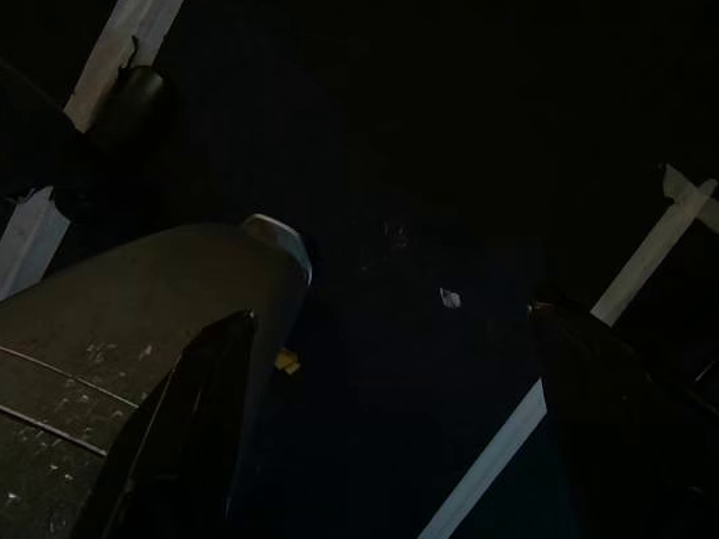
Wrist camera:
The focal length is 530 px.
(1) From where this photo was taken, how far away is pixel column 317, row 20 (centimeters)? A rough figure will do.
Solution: 54
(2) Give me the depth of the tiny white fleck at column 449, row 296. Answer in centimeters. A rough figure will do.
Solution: 61
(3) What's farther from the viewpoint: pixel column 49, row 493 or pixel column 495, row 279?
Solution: pixel column 495, row 279
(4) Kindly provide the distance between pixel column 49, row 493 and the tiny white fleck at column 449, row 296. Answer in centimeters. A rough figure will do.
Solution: 55
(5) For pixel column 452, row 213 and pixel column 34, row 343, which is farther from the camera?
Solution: pixel column 452, row 213
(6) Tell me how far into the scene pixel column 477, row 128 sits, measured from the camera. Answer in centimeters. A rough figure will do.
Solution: 56
